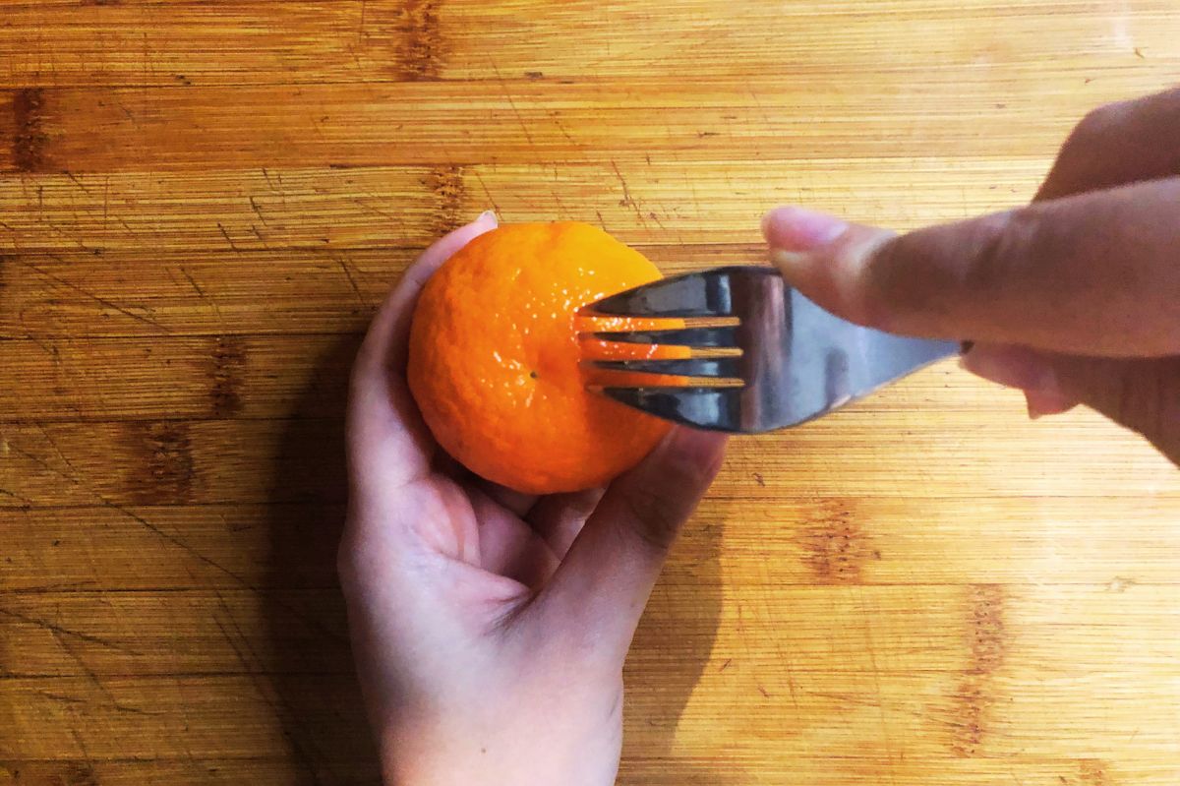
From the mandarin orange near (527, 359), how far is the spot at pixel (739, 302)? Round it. 2 inches
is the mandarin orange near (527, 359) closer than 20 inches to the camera yes
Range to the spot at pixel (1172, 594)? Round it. 11 inches
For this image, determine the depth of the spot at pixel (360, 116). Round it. 11 inches
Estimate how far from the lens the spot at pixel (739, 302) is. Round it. 8 inches
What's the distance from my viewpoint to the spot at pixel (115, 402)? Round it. 11 inches
